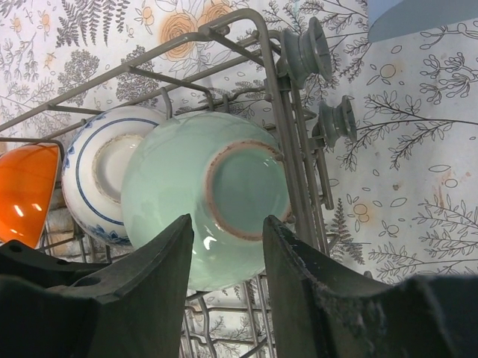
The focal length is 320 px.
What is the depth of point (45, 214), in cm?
30.0
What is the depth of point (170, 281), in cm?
9.6
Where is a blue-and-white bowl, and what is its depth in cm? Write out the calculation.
Position in the image: (105, 142)
Edge pixels: (88, 233), (123, 107)
Span in pixels = sqrt((123 - 88)**2 + (233 - 107)**2) = 131 px
Physical span ~ 9.5 cm
Distance from the camera = focal length * physical span / span in pixels = 320 * 9.5 / 131 = 23.2 cm
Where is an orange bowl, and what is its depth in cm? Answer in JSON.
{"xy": [15, 190], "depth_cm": 29.5}
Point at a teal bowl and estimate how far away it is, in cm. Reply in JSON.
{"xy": [205, 173], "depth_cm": 16.2}
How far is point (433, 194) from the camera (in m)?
0.203
